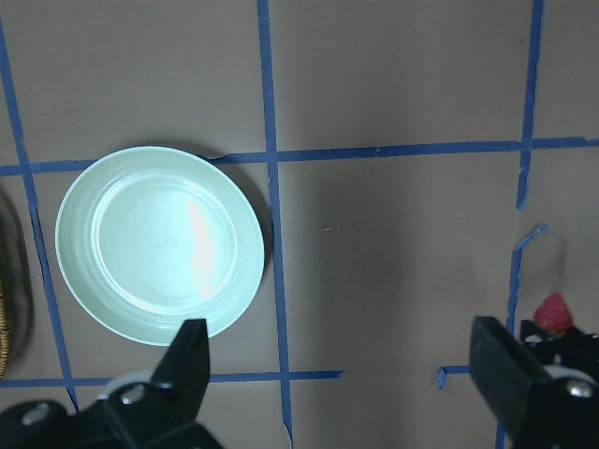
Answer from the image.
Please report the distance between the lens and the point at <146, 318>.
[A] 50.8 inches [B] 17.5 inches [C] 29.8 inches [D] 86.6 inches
B

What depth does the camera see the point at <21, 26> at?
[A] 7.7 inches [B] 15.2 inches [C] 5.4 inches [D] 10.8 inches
B

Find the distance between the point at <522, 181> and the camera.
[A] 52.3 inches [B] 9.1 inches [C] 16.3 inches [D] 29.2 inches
C

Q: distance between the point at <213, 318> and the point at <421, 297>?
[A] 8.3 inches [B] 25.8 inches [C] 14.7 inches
A

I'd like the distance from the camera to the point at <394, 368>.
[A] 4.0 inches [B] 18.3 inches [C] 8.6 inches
B

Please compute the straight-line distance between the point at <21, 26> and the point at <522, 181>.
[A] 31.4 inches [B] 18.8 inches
B

